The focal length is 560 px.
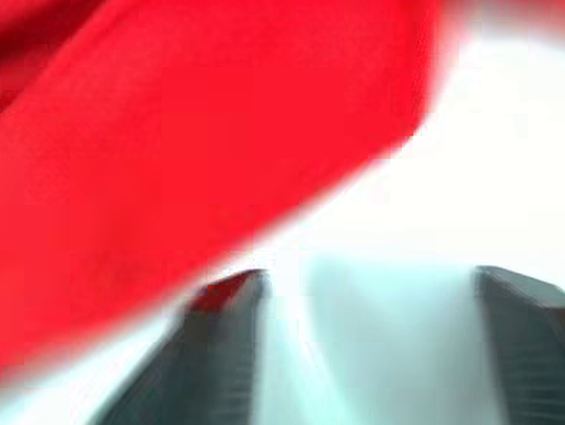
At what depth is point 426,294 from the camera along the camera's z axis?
0.348ft

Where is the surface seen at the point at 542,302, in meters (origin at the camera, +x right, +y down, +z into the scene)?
(0.037, 0.013, 0.075)

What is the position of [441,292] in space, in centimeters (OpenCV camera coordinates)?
(3.1, 1.5, 10.5)

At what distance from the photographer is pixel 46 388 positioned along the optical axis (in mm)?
113

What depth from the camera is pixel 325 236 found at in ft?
0.364

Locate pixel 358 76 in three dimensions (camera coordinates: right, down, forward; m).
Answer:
(0.015, -0.027, 0.112)

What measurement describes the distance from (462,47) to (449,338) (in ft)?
0.190

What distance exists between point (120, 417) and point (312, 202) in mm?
56

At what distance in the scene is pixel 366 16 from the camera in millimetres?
114

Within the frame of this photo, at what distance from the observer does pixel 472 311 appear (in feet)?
0.333

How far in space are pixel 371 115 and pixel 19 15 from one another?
0.255 feet

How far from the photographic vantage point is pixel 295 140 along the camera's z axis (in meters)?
0.113

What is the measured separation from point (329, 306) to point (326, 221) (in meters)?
0.017

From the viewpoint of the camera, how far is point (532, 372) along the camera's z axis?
75mm

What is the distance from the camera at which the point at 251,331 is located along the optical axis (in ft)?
0.290

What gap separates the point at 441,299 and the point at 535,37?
0.190 feet

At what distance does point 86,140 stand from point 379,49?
6.1 cm

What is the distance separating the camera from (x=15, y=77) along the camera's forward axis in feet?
0.414
